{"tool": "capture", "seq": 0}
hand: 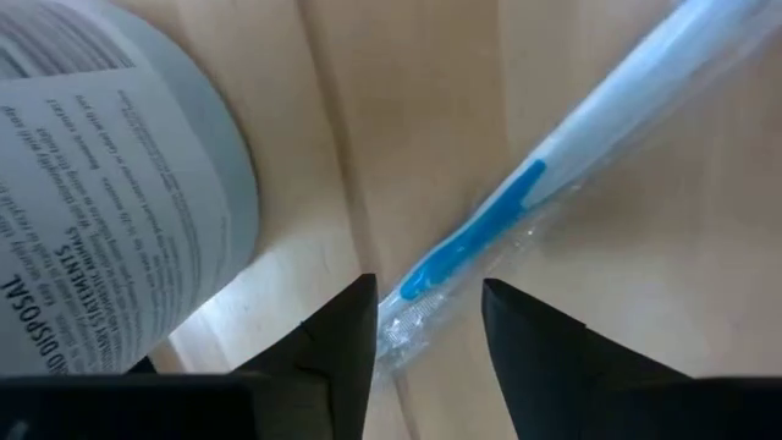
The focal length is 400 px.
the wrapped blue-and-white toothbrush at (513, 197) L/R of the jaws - Right.
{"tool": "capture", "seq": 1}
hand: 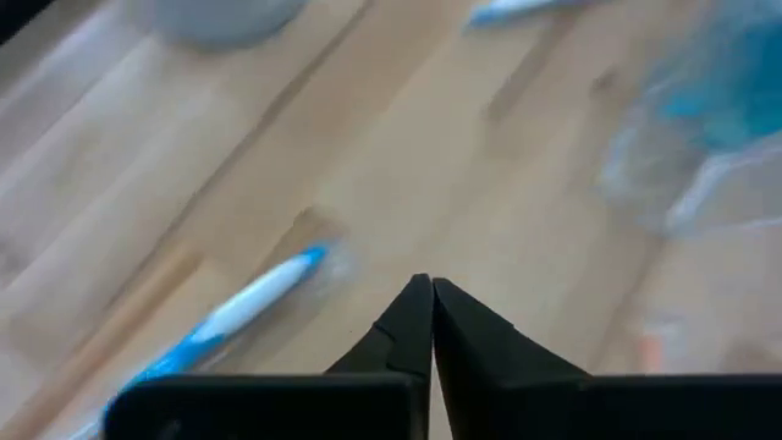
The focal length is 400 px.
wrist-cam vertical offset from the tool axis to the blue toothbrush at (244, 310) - Down: 4.5 cm.
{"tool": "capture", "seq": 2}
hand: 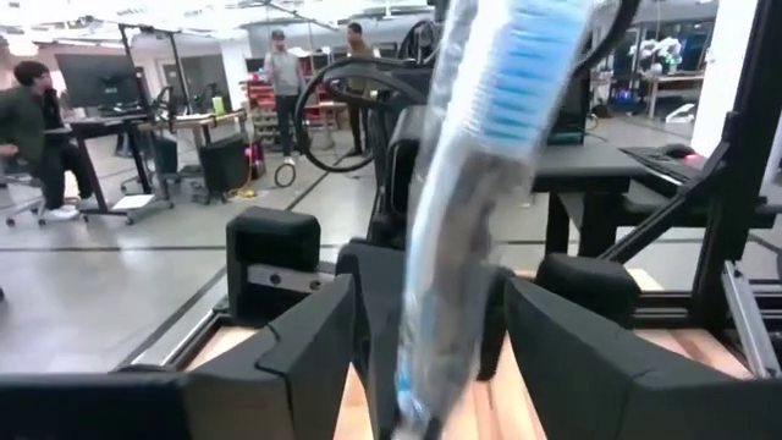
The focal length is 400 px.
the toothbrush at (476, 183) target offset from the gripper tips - Right: 0.9 cm; up: 3.2 cm; back: 0.5 cm.
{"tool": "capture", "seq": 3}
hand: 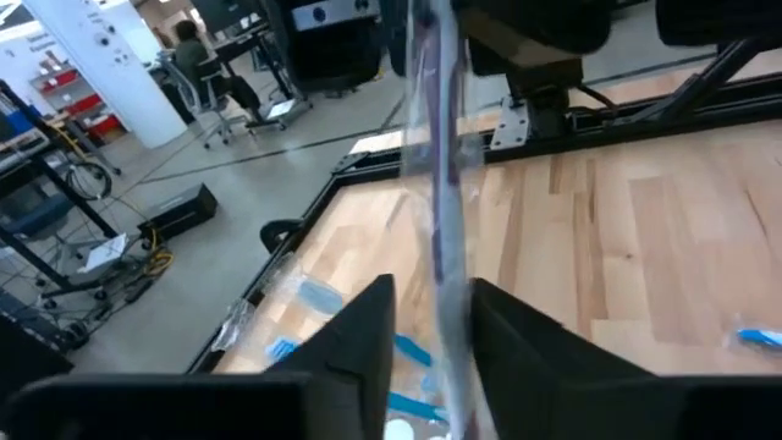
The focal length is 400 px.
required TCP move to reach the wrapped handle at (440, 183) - Right: 0.0 cm; up: 3.3 cm; back: 0.8 cm.
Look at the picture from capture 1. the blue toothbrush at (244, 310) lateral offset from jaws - Left: 7.9 cm.
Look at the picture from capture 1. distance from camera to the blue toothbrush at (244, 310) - 18.2 cm.
